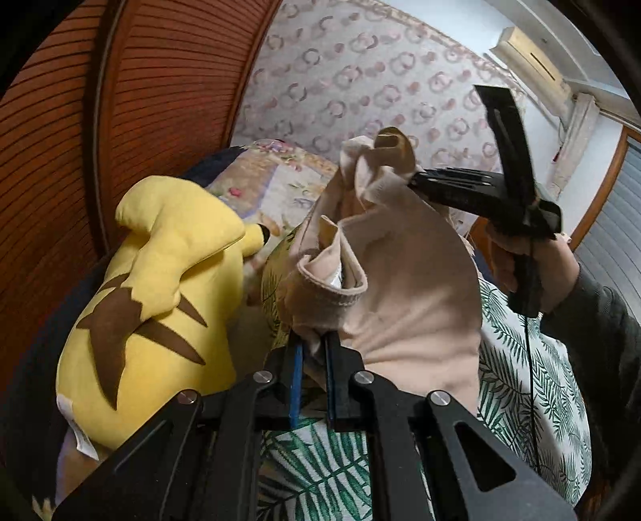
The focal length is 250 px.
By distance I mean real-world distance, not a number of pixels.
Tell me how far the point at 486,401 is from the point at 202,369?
262mm

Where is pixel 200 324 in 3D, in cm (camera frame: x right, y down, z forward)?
(-11.8, 5.5, 23.3)

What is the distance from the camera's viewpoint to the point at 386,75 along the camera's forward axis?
1322 mm

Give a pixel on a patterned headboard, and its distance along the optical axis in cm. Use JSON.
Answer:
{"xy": [361, 80], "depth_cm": 137.9}

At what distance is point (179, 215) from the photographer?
0.230 meters

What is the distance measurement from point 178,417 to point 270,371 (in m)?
0.036

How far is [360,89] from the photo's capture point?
1423 millimetres

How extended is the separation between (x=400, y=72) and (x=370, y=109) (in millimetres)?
399

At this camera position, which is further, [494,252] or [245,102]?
[245,102]

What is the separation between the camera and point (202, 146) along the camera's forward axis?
0.746 metres

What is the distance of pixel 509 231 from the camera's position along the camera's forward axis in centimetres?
14.9

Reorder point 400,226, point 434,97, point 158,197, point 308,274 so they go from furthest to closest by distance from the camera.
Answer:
point 434,97, point 158,197, point 400,226, point 308,274

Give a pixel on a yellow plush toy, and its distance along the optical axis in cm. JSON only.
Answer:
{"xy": [160, 289], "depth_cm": 17.9}

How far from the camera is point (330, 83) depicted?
141.8 centimetres

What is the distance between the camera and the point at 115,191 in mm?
401

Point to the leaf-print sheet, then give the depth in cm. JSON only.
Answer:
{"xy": [517, 361], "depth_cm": 21.5}

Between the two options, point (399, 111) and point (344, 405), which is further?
point (399, 111)

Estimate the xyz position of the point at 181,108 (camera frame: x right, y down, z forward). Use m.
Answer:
(-0.366, -0.446, 0.505)

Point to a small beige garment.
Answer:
(405, 289)

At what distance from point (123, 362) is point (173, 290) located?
0.261ft

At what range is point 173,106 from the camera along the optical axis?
464 millimetres
